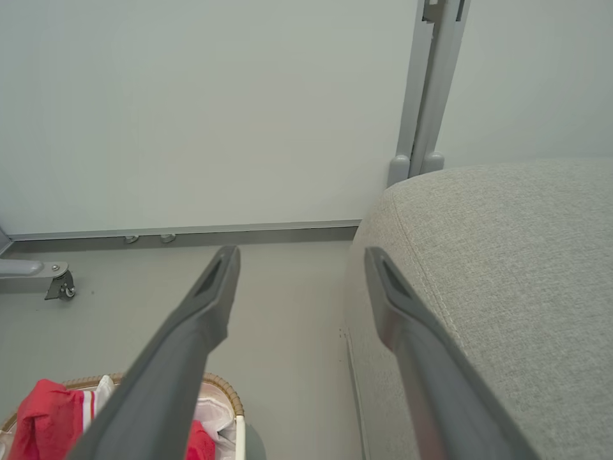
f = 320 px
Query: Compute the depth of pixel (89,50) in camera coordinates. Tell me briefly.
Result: Around 49.3 centimeters.
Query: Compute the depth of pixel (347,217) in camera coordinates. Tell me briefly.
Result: Around 73.4 centimeters.
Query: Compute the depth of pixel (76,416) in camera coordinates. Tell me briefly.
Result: Around 30.4 centimeters.
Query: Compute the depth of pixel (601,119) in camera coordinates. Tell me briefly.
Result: Around 60.3 centimeters.
